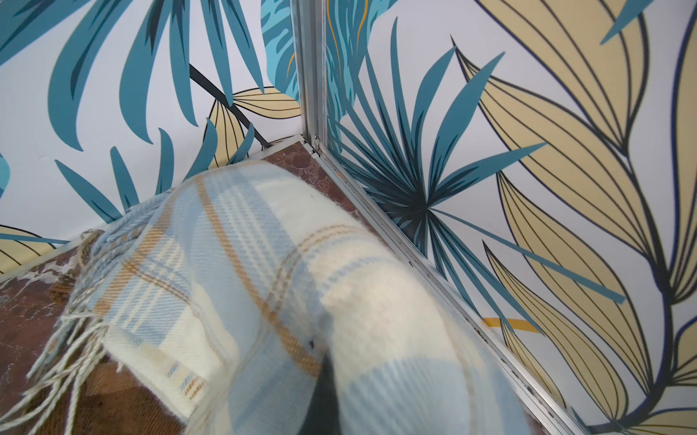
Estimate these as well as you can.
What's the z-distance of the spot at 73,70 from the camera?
approximately 25.4cm
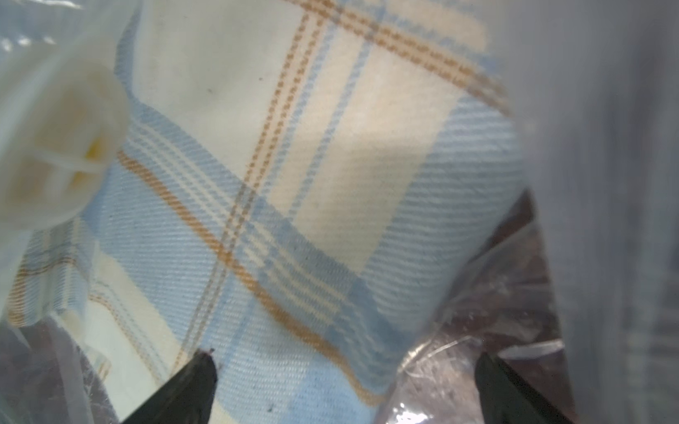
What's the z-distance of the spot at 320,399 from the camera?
approximately 12.6cm
